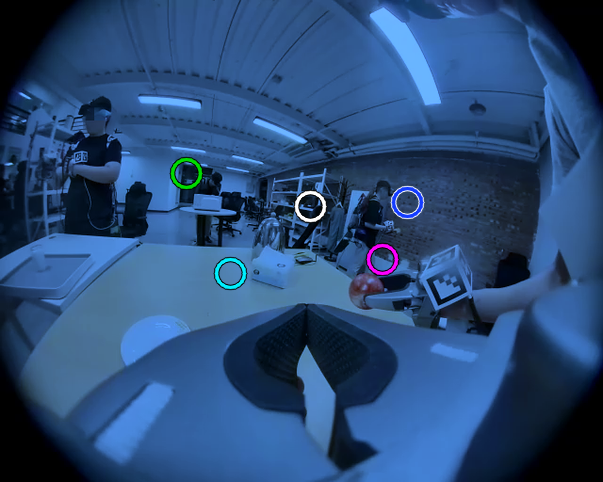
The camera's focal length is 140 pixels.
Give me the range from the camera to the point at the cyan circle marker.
about 0.49 meters
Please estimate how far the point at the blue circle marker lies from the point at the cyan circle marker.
about 2.87 meters
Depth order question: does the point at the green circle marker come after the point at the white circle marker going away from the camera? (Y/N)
Y
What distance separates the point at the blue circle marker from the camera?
about 2.21 meters
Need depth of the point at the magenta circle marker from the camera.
about 2.58 meters
